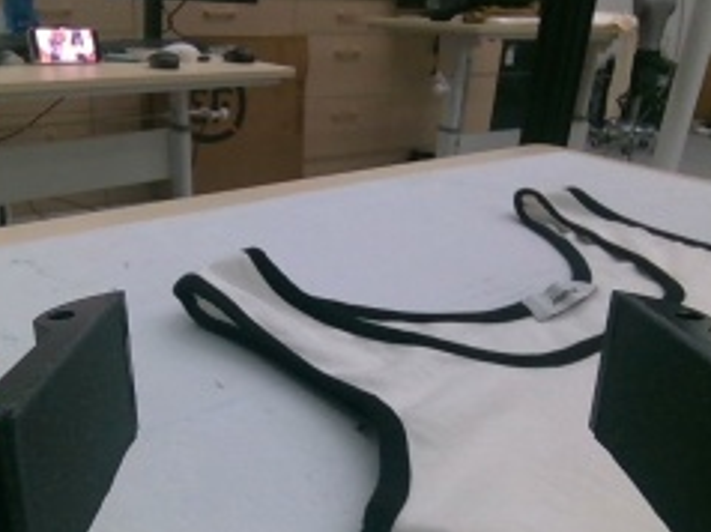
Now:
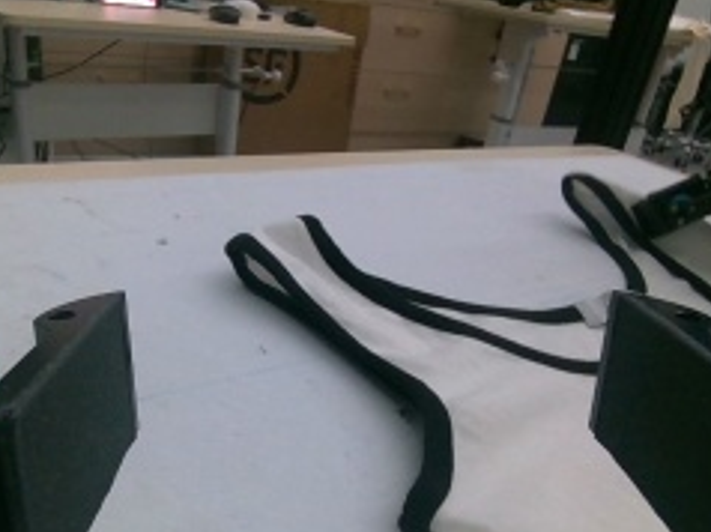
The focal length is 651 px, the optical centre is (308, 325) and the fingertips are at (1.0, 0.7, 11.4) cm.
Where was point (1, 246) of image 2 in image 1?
out of view
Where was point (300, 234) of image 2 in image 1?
[246, 267]
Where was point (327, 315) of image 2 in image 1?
[278, 342]
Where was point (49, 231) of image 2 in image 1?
out of view
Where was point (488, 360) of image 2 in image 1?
[440, 366]
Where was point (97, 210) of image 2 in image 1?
[46, 269]
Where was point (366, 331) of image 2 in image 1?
[318, 353]
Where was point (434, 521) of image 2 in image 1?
[394, 530]
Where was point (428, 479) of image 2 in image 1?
[386, 490]
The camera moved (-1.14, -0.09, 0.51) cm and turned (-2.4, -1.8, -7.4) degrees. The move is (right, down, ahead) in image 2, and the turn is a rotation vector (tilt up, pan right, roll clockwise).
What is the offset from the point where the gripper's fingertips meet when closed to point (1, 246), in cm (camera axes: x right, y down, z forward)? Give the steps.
In image 1: out of view, so can't triangulate
Depth ≈ 28.8 cm
Right of the camera = (x - centre x) * depth / focal length = (1 - 308) * 28.8 / 651 = -13.6 cm
Down from the camera = (y - centre y) * depth / focal length = (246 - 325) * 28.8 / 651 = -3.5 cm
Offset = (right, down, depth) - fingertips = (-13.6, -3.5, 28.8) - (1.0, 0.7, 11.4) = (-14.6, -4.2, 17.4) cm
Between the fingers? no
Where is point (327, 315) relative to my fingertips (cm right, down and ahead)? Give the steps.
In image 1: (278, 342)
Lens distortion: small
Without the rotation = (278, 342) rotated by (2.4, 1.8, 7.4) degrees = (298, 312)
Disparity in x = 298 - 327 = -29 px
Pixels from centre = 298 - 308 = -10 px
Depth = (focal length * move right - pixels from centre * move ahead) / disparity = (651 * (-1.14) - (-10) * 0.51) / (-29) = (-742.14 - (-5.1)) / (-29) = -737.04 / (-29) = 25.4 cm
Right of the camera = (x - centre x) * depth / focal length = (327 - 308) * 25.4 / 651 = 0.7 cm
Down from the camera = (y - centre y) * depth / focal length = (315 - 325) * 25.4 / 651 = -0.4 cm
Offset = (right, down, depth) - fingertips = (0.7, -0.4, 25.4) - (1.0, 0.7, 11.4) = (-0.3, -1.1, 14.0) cm
Between the fingers? no
